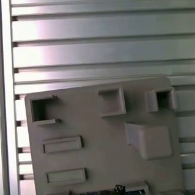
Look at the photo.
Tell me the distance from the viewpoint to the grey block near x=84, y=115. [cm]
35.4 cm.
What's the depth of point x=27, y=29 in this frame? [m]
0.368 m.
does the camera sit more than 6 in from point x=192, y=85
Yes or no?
Yes.
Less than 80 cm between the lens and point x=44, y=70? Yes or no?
Yes.
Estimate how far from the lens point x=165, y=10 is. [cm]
37.6 cm.
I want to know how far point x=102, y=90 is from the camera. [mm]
321 mm.
